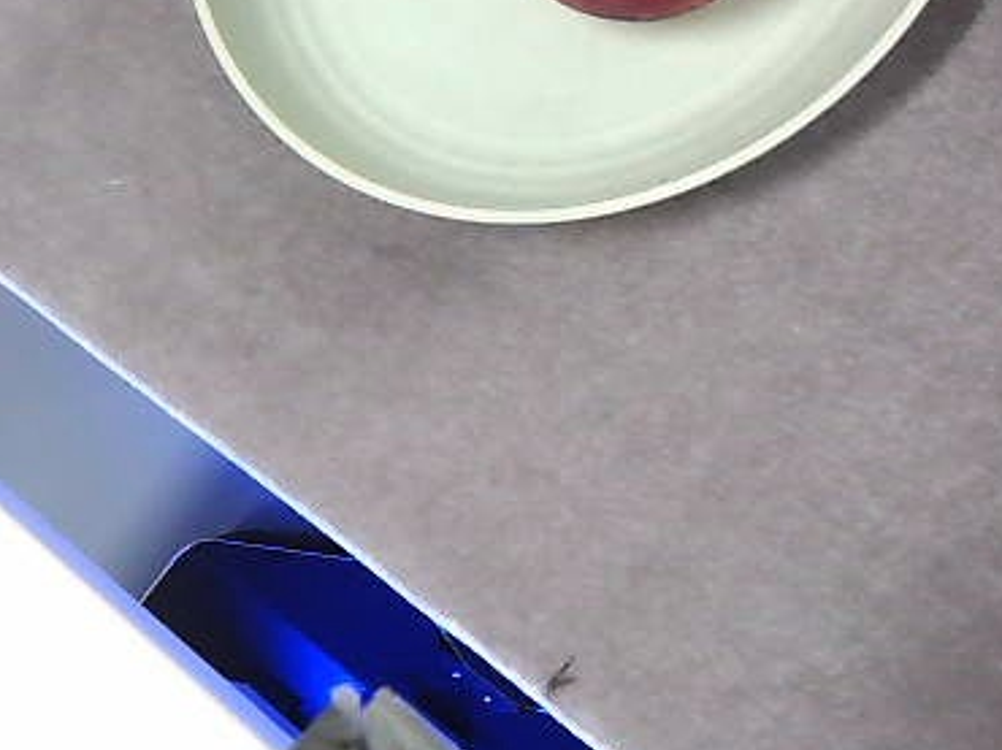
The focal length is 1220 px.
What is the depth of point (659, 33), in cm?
31.0
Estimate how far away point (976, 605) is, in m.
0.27
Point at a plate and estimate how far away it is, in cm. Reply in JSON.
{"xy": [399, 71], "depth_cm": 33.0}
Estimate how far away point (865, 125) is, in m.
0.29
